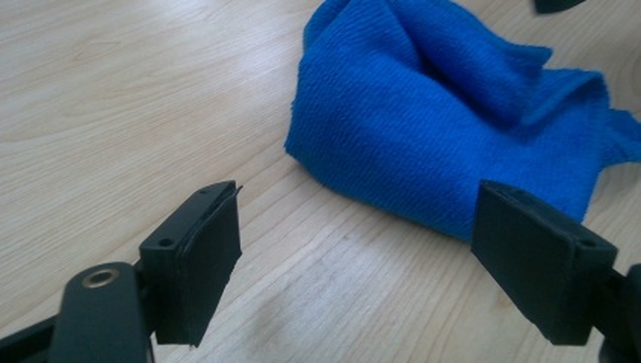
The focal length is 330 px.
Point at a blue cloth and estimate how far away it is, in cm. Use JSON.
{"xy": [433, 109], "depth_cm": 14.2}
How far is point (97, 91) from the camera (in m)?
0.20
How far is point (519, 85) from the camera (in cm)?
14.5
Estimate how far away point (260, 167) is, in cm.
17.3
